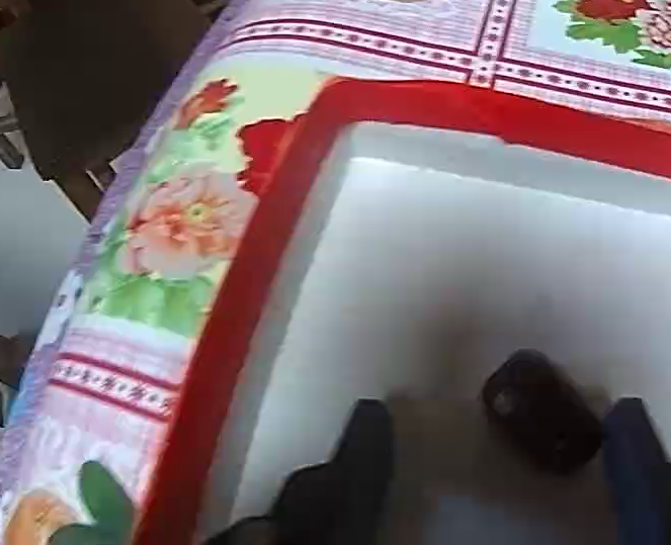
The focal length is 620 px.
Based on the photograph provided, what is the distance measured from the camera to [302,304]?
15.2 centimetres

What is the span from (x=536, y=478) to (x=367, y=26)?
0.481 ft

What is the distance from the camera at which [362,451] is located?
10.6 cm

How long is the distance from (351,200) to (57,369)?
96 mm

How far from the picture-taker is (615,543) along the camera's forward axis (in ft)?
0.369

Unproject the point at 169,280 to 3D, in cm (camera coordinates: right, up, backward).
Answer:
(-4.4, -0.2, -15.9)

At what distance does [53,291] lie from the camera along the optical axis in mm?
1134

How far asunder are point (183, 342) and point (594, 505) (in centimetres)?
10.2

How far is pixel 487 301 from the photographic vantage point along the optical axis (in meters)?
0.143

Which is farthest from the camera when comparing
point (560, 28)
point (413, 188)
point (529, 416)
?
point (560, 28)

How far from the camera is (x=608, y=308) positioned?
0.136 metres

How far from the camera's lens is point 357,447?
10.7cm

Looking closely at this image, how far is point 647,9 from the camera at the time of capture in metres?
0.185

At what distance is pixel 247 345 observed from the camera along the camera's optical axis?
0.135m

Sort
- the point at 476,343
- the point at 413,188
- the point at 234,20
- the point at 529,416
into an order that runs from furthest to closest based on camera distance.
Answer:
the point at 234,20, the point at 413,188, the point at 476,343, the point at 529,416

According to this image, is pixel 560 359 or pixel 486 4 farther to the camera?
pixel 486 4

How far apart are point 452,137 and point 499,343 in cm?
5.2

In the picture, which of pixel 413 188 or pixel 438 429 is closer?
pixel 438 429

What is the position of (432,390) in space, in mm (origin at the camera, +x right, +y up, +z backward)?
(21, -27, -136)

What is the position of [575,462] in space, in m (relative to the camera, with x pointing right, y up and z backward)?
(0.048, -0.040, -0.118)

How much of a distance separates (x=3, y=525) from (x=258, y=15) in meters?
0.181

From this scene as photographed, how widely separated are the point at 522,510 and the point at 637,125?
0.089 m

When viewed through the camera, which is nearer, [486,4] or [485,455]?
[485,455]
